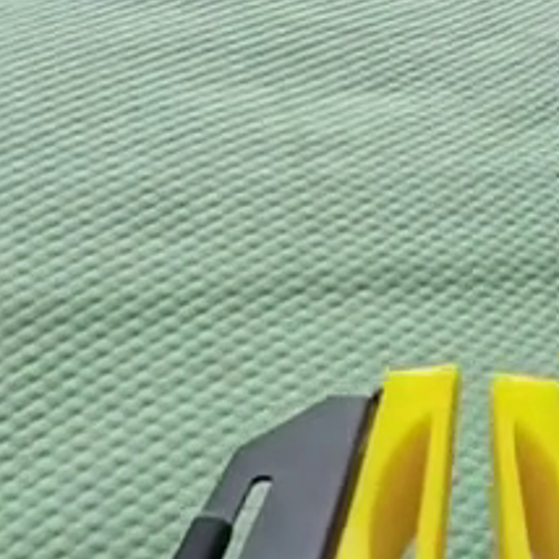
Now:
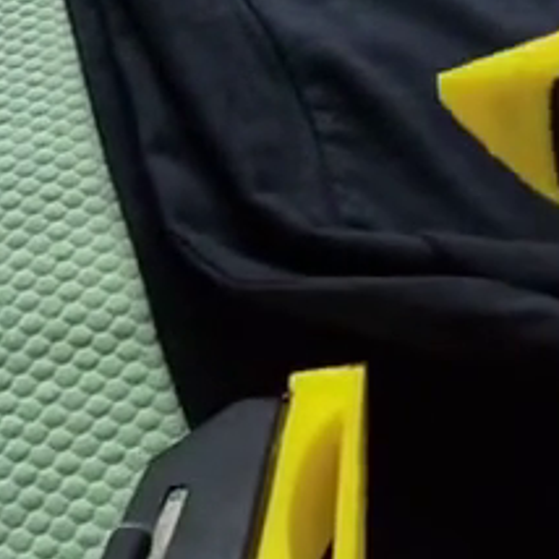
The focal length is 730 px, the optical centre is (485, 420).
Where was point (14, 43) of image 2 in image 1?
out of view
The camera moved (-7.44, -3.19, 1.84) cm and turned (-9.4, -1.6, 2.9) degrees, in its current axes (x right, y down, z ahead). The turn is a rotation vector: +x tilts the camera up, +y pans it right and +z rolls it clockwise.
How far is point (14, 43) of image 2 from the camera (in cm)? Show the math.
Match in image 1: out of view, so can't triangulate
Depth by eye ≈ 19.4 cm
